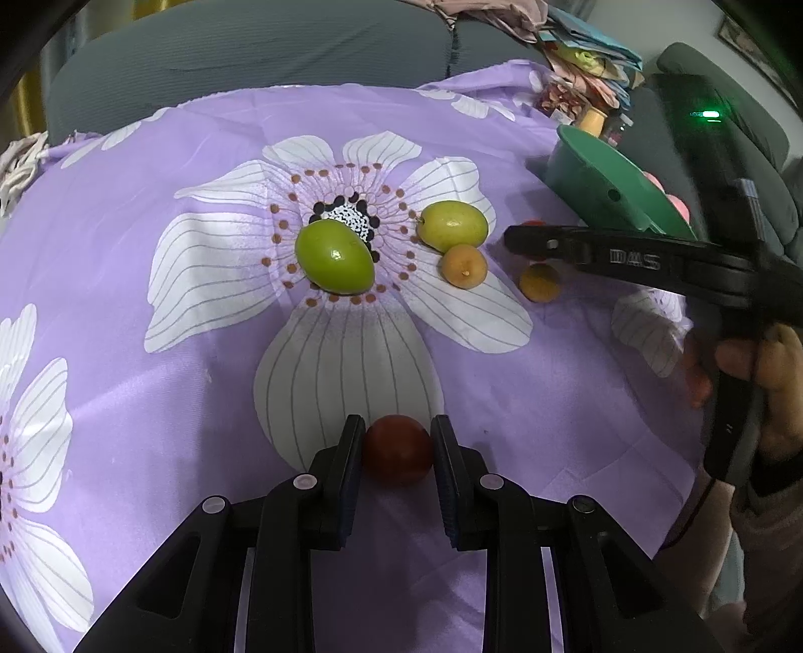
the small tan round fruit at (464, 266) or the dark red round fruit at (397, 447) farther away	The small tan round fruit
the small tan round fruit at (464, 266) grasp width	1.0in
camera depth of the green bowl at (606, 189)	6.9in
